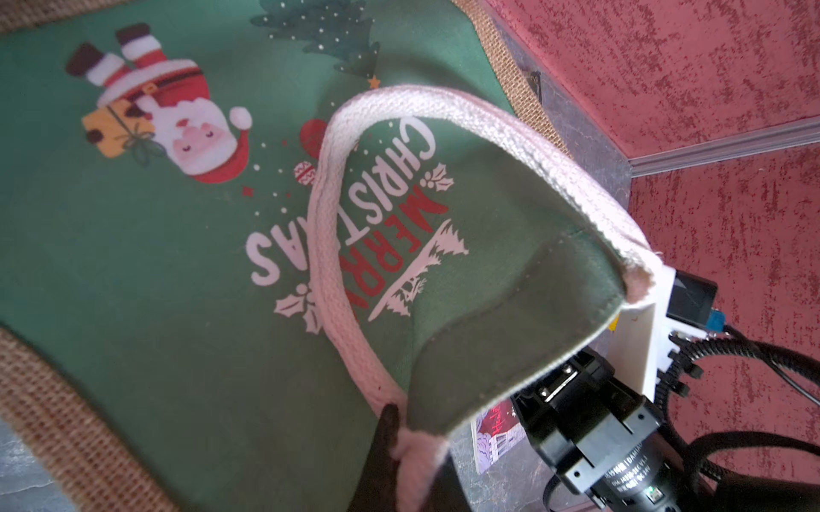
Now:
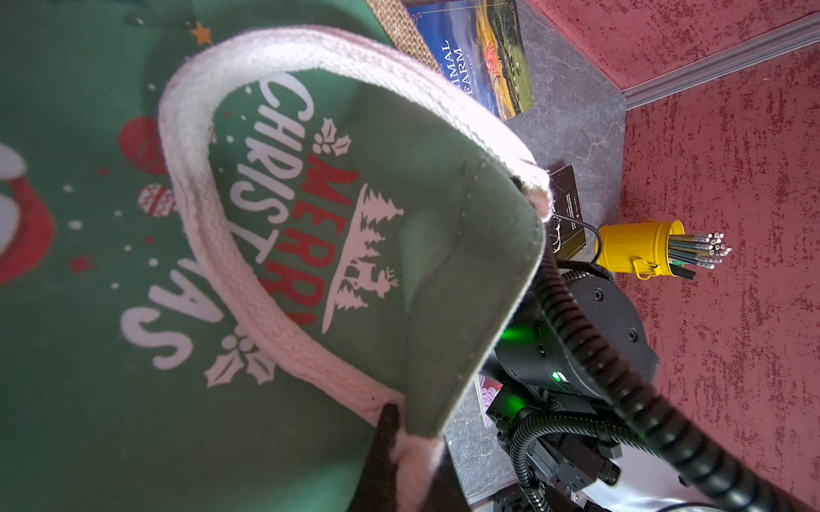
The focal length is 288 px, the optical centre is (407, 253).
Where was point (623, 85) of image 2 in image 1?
[630, 155]
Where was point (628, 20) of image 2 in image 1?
[638, 102]
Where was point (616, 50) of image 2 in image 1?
[626, 125]
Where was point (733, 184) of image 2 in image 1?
[728, 261]
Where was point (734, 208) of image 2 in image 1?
[729, 284]
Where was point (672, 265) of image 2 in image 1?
hidden
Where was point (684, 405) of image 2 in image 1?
hidden
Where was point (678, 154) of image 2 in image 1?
[678, 225]
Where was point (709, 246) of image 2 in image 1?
hidden
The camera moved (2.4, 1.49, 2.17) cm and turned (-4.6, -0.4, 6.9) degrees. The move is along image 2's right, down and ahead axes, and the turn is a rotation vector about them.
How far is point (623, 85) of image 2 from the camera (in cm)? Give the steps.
In image 1: (630, 155)
Lens distortion: small, but non-square pixels can throw off triangulation
Depth by eye ≈ 66.6 cm
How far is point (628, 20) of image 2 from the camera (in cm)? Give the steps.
In image 1: (638, 102)
Lens distortion: small, but non-square pixels can throw off triangulation
Depth by eye ≈ 50.8 cm
